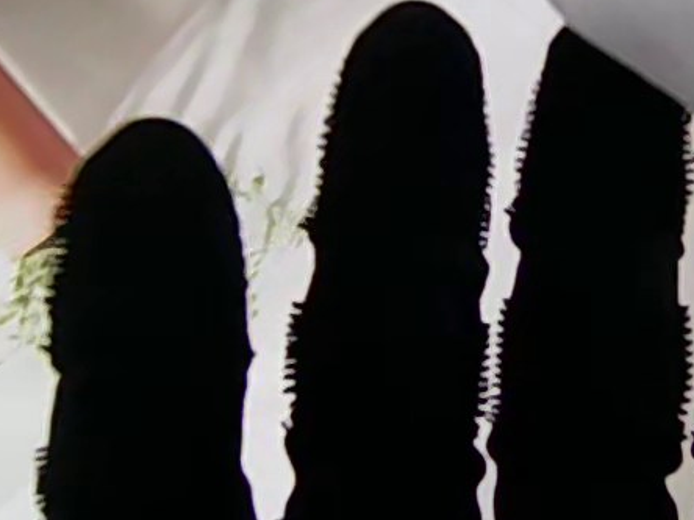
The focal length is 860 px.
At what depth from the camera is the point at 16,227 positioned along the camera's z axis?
0.588 meters

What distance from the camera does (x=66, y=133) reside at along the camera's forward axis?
0.585m

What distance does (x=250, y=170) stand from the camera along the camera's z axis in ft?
1.958

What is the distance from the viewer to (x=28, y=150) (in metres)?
0.583

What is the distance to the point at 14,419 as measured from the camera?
0.605 m

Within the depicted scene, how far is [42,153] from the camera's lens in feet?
1.913

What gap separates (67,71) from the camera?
0.581m

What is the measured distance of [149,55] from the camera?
58.2 cm

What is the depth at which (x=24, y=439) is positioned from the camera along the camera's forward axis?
0.607m
